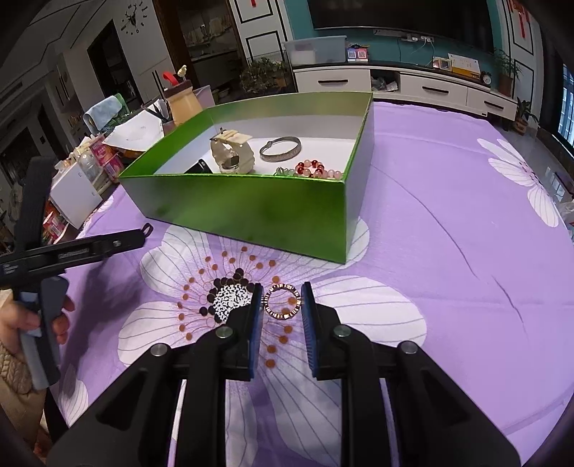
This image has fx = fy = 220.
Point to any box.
(251, 205)
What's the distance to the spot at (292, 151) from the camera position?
27.2 cm from the camera.
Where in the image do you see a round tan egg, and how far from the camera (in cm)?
I can't answer that: there isn't a round tan egg in the photo.
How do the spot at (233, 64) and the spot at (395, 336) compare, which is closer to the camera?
Going with the spot at (395, 336).
